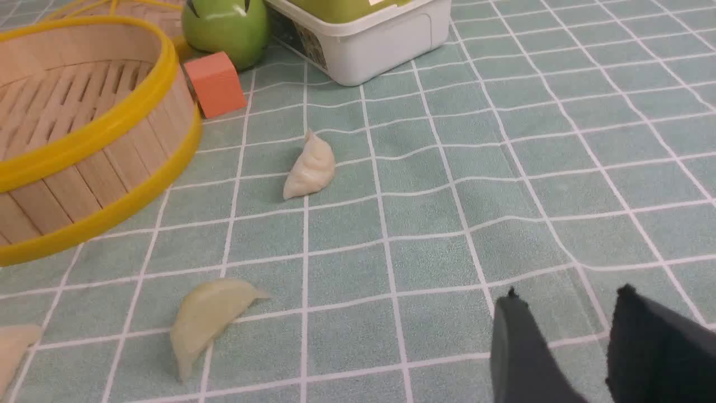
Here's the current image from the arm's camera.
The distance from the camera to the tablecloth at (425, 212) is 30.8 centimetres.
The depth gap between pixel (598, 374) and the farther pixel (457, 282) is 4.5 centimetres.
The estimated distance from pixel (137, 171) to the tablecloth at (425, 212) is 18.7 centimetres.
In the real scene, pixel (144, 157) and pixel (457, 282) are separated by 21.6 centimetres, point to point.
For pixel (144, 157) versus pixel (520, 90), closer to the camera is pixel (144, 157).
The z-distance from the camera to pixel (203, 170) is 36.3 centimetres.
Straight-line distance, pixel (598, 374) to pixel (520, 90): 23.8 centimetres.
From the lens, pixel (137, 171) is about 33.0 centimetres away.
